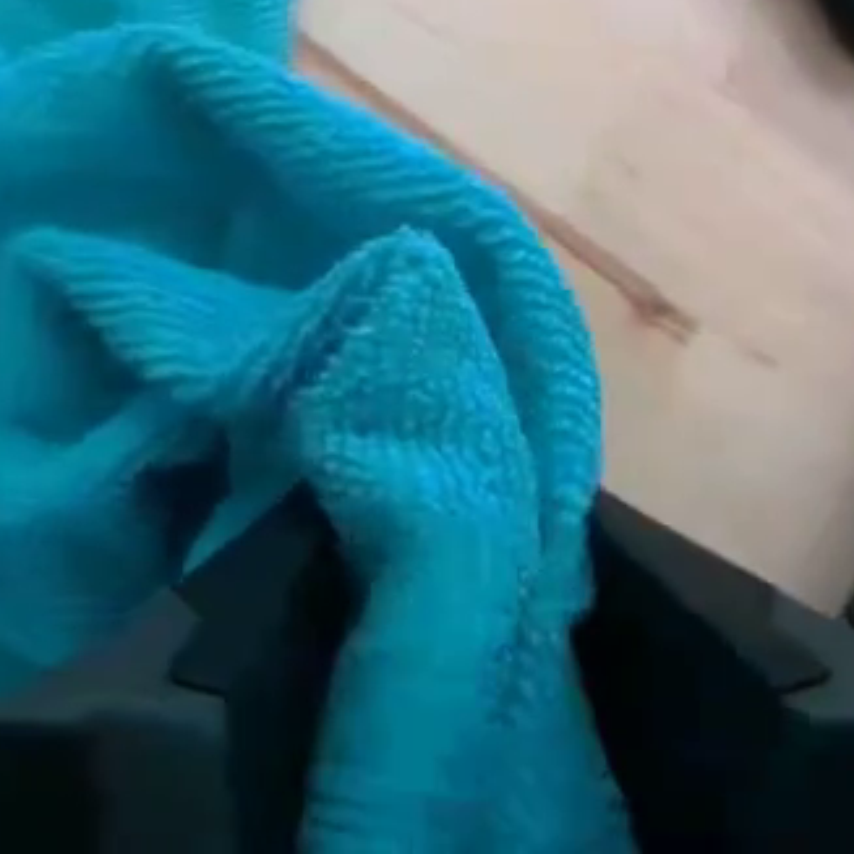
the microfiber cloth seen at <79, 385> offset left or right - 54 mm left
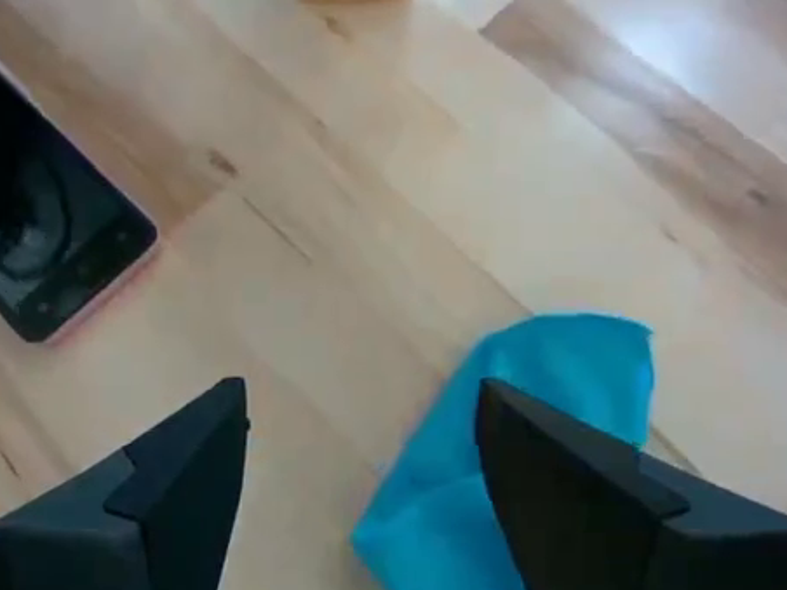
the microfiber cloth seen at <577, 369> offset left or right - 86 mm right
